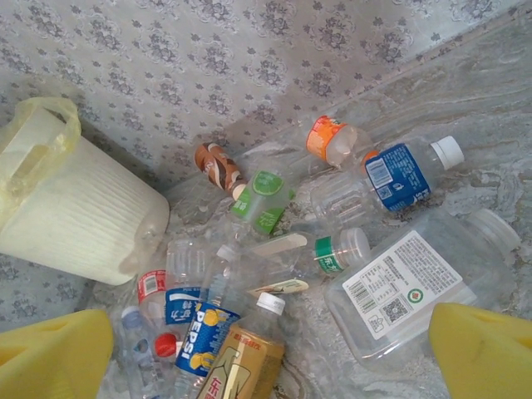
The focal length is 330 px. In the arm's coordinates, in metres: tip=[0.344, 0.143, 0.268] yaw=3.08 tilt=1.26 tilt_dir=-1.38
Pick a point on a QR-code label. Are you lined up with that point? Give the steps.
QR-code label: pixel (407, 287)
Where the gripper would land if lowered straight down: below the image
Offset right in the image ≈ -0.003 m
Offset up in the image ≈ 0.090 m
Image right, in the arm's axes = (cos(yaw), sin(yaw)) = (cos(3.08), sin(3.08)) = (-0.998, 0.062)
Image up, in the arm's axes = (-sin(yaw), cos(yaw)) = (-0.062, -0.998)
Move = offset right × image right + offset up × image up = -0.003 × (-0.998, 0.062) + 0.090 × (-0.062, -0.998) = (-0.003, -0.090) m
Goal = tip + move = (0.344, 0.143) + (-0.003, -0.090) = (0.341, 0.053) m
Length of the move = √((-0.003)² + (-0.090)²) = 0.090 m
Lined up (within 0.02 m)? 0.090 ≥ 0.02, so no
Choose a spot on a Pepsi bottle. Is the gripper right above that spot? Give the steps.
Pepsi bottle: pixel (195, 333)
Where the gripper would land if lowered straight down: below the image
Offset right in the image ≈ -0.248 m
Offset up in the image ≈ 0.103 m
Image right, in the arm's axes = (cos(yaw), sin(yaw)) = (cos(3.08), sin(3.08)) = (-0.998, 0.062)
Image up, in the arm's axes = (-sin(yaw), cos(yaw)) = (-0.062, -0.998)
Move = offset right × image right + offset up × image up = -0.248 × (-0.998, 0.062) + 0.103 × (-0.062, -0.998) = (0.241, -0.118) m
Goal = tip + move = (0.344, 0.143) + (0.241, -0.118) = (0.585, 0.025) m
Length of the move = √(0.241² + (-0.118)²) = 0.268 m
Lined up (within 0.02 m)? 0.268 ≥ 0.02, so no
